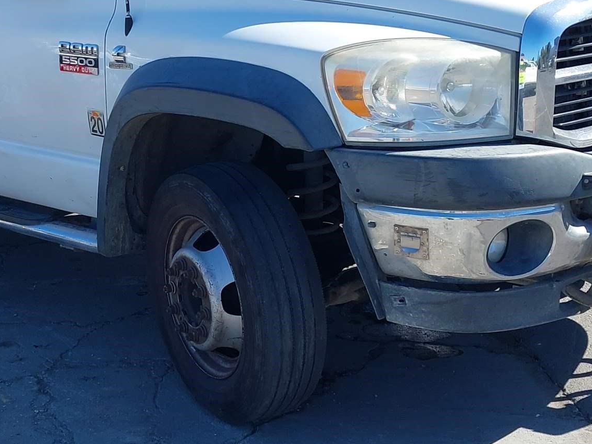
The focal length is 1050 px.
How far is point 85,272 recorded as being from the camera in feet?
18.5

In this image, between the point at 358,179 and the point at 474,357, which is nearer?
the point at 358,179

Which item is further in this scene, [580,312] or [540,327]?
[540,327]

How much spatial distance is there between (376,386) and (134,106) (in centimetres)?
144

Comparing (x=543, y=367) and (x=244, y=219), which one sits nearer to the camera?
(x=244, y=219)

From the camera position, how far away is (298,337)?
349 centimetres

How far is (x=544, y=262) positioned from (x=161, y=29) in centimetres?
156

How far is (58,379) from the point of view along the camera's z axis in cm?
427

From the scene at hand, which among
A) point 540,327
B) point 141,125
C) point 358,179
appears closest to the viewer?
point 358,179

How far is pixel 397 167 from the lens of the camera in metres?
3.12

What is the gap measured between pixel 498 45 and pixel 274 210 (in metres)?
0.91

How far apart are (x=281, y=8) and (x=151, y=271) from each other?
45.6 inches

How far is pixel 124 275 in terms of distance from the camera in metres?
5.61

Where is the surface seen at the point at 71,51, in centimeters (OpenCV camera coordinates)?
(-90, -68, 409)

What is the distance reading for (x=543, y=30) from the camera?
125 inches

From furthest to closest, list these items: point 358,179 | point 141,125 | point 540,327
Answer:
point 540,327 > point 141,125 > point 358,179

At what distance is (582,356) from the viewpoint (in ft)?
14.5

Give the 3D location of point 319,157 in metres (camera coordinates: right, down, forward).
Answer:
(0.08, -0.22, 3.62)

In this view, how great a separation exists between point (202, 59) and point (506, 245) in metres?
1.18

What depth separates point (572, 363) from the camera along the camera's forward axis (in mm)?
4341

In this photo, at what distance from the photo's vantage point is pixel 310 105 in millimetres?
3204

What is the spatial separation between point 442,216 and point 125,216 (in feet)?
4.72

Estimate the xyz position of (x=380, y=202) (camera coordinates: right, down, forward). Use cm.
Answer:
(25, -6, 315)
